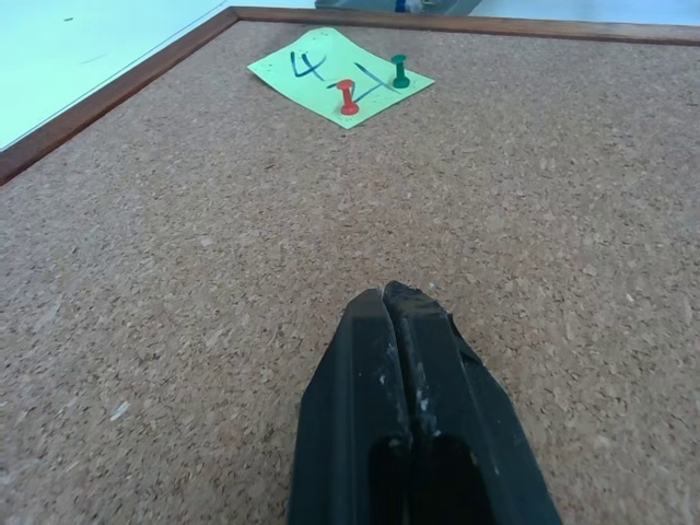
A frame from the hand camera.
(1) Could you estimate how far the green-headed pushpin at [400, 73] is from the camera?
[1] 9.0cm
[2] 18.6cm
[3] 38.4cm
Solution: 2
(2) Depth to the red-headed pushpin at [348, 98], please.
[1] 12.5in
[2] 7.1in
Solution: 2
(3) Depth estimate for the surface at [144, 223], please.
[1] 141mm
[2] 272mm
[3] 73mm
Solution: 1
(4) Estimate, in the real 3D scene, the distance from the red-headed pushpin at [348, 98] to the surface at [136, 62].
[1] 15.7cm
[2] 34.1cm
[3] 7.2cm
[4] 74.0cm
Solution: 1
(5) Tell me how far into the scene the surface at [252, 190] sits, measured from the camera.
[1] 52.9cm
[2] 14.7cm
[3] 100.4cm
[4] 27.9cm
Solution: 2
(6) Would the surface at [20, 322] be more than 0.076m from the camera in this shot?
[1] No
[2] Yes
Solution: 2
